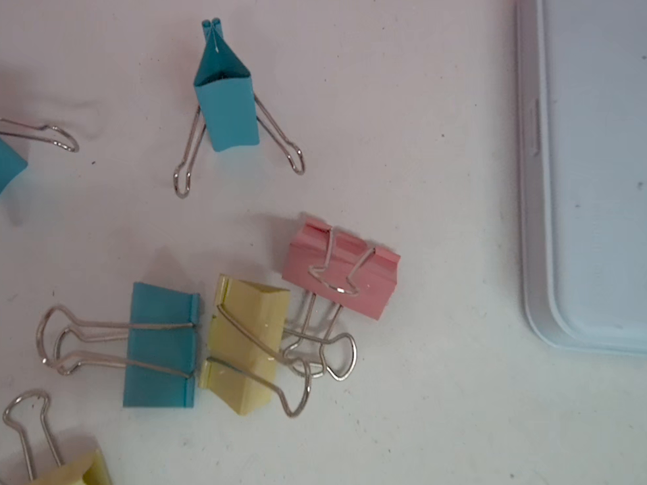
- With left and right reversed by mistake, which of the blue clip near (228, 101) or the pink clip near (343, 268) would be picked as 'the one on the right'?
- the blue clip
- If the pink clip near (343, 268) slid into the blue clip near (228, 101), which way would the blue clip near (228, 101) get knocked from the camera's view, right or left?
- left
